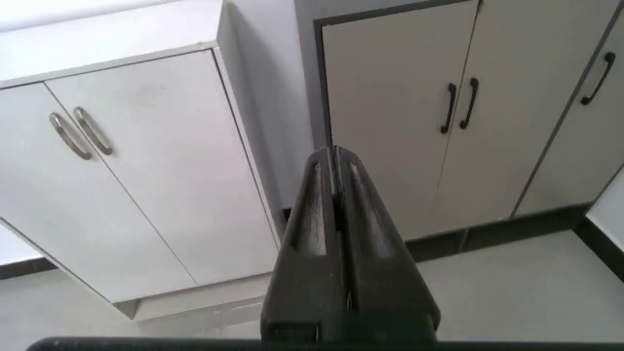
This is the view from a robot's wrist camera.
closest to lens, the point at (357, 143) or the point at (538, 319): The point at (357, 143).
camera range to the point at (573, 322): 97 centimetres.
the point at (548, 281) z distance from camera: 105 centimetres.
